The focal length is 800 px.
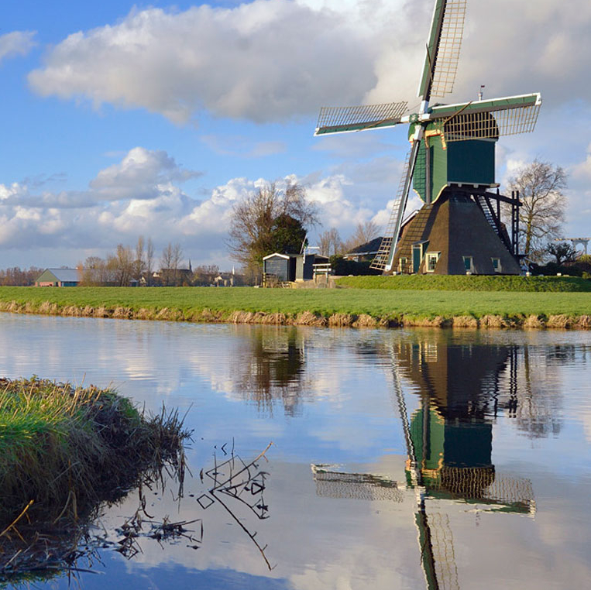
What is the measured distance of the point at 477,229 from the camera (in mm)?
50433

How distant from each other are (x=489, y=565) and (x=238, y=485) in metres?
2.72

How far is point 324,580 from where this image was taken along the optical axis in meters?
5.09

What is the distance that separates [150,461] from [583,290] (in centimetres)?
4732

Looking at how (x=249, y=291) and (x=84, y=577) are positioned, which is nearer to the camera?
(x=84, y=577)

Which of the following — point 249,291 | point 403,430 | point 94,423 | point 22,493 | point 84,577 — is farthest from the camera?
point 249,291

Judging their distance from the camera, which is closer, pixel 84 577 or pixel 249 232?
pixel 84 577

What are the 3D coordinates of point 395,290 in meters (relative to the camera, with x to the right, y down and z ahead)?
(5.95, -0.26, 47.29)

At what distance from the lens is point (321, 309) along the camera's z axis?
105 ft

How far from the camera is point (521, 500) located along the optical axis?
22.2ft

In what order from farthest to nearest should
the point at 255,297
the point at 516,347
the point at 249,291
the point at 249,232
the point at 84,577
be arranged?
the point at 249,232, the point at 249,291, the point at 255,297, the point at 516,347, the point at 84,577

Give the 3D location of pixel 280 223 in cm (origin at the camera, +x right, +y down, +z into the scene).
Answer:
(-128, -624, 6931)

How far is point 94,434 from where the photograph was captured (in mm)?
7408

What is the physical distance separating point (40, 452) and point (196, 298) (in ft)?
123

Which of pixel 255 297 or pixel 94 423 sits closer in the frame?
pixel 94 423

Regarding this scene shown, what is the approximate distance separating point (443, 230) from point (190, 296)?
16.3 metres

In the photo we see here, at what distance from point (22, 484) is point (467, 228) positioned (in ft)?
151

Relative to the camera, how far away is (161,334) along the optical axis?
2573 centimetres

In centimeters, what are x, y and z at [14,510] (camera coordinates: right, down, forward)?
(-218, 167, 623)

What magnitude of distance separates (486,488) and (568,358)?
12227 millimetres

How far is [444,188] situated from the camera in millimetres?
48280

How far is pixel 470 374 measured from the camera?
15390 mm

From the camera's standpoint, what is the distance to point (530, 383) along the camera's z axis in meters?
14.2
